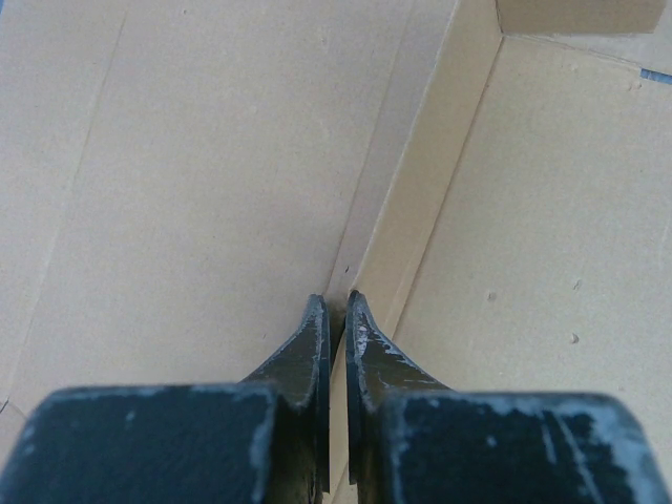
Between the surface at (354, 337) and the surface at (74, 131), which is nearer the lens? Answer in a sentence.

Pretty sure it's the surface at (354, 337).

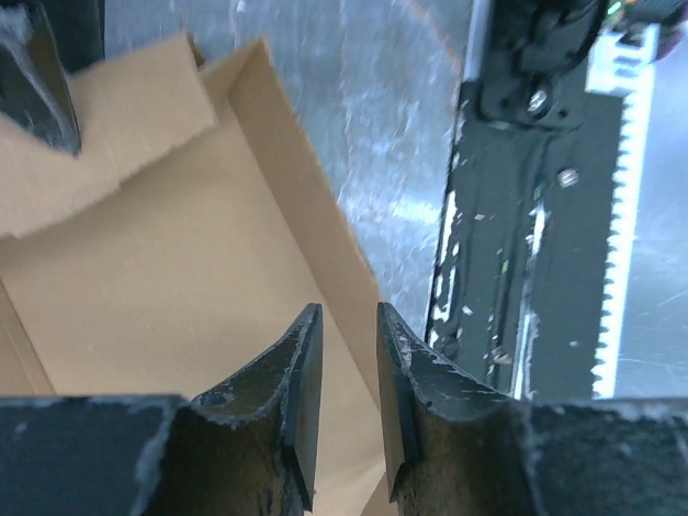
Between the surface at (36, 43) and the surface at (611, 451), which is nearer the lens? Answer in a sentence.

Pretty sure it's the surface at (611, 451).

